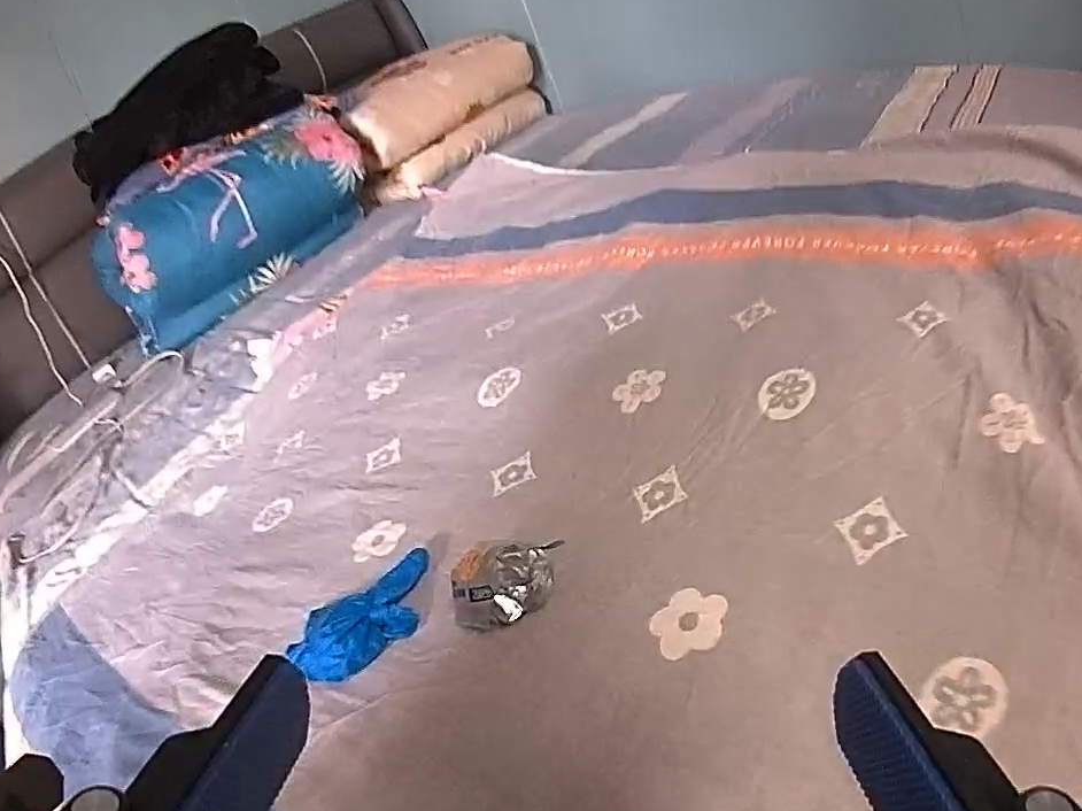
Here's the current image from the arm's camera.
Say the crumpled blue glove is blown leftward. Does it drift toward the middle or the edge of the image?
the edge
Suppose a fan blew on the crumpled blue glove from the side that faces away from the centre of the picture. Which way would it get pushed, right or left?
right
